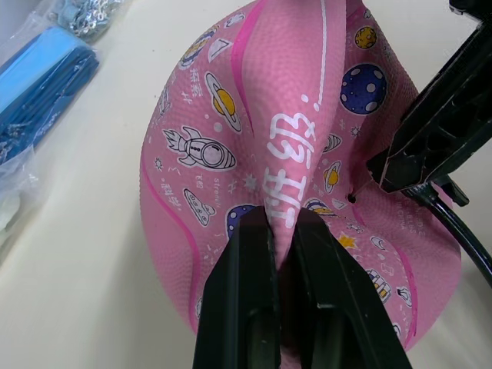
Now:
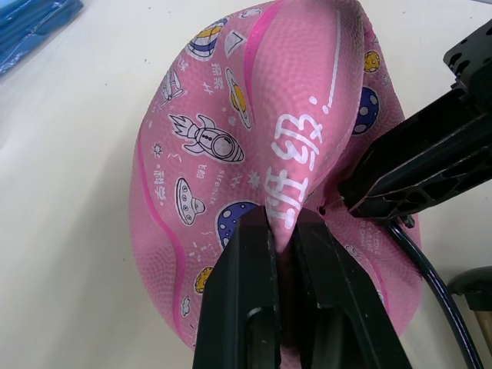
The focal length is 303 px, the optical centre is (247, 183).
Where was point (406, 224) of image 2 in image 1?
moved
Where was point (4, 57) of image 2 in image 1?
[43, 120]
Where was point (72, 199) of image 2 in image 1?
[110, 233]
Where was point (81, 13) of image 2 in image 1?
[98, 69]
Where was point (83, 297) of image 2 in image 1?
[130, 320]
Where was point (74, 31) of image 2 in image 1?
[95, 86]
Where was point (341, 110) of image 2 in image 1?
moved
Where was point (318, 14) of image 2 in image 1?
moved
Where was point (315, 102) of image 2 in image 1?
moved
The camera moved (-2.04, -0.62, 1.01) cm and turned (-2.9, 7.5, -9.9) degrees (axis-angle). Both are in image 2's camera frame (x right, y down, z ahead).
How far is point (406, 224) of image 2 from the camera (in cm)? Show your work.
Match in image 1: it moved, so can't triangulate
Estimated depth ≈ 14.0 cm
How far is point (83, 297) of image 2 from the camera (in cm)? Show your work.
Match in image 1: (130, 320)
Lens distortion: small
With the camera's turn undone = (130, 320) rotated by (2.9, -7.5, 9.9) degrees = (63, 284)
Shift in x = 63 - 83 = -20 px
Pixels from centre = 63 - 247 = -184 px
Depth = (focal length · move right - pixels from centre · move ahead) / shift = (303 · (-2.04) - (-184) · 1.01) / (-20) = (-618.12 - (-185.84)) / (-20) = -432.28 / (-20) = 21.6 cm
